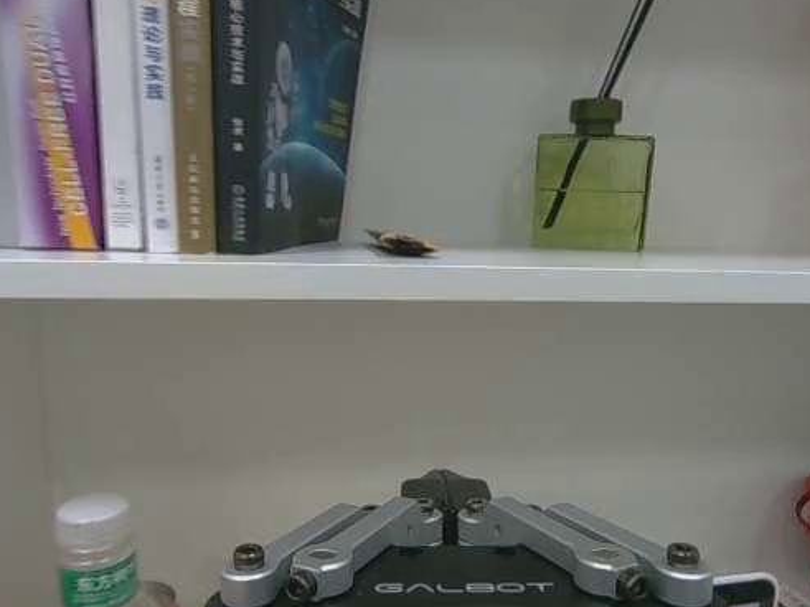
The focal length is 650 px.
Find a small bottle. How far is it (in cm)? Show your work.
Location: (593, 170)
Opposite edges: (536, 171), (650, 178)
Apparent size = sqrt((650 - 536)^2 + (178 - 171)^2) = 114 px
Actual size ≈ 8.9 cm
Depth = focal length * actual size / apparent size = 650 * 8.9 / 114 = 50.7 cm
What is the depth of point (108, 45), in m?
0.34
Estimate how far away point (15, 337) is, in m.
0.49
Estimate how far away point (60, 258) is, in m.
0.32
